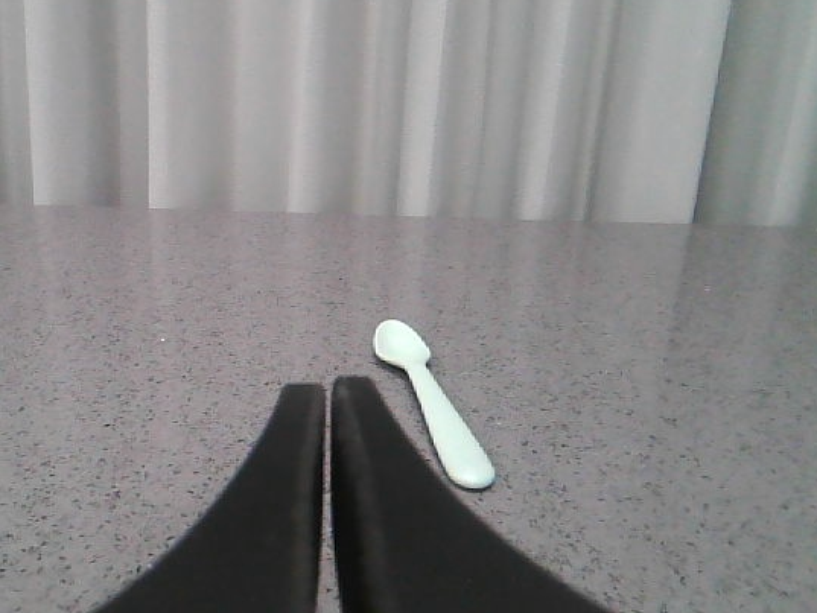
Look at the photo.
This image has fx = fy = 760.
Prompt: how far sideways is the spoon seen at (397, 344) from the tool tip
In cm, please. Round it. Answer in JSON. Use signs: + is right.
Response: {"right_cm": 5}

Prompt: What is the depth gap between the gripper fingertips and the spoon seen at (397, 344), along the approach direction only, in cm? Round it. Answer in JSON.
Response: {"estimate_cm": 30}

